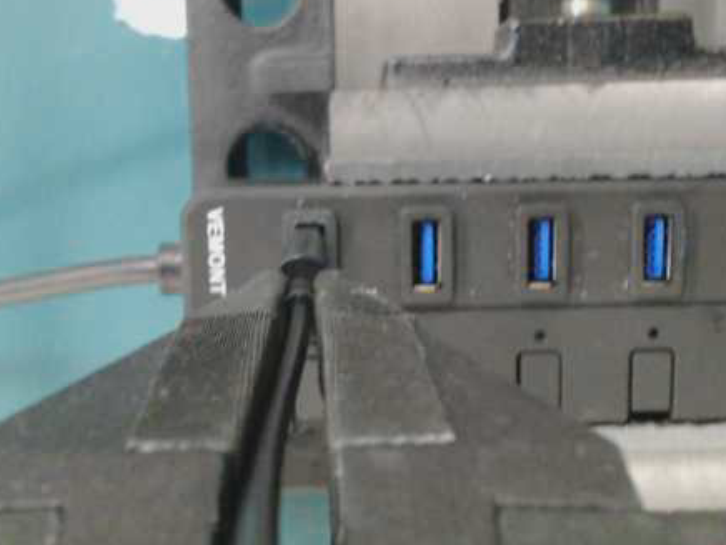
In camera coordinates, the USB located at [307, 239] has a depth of 190 mm.
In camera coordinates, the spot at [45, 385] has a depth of 253 mm.
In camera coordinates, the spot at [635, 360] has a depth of 199 mm.
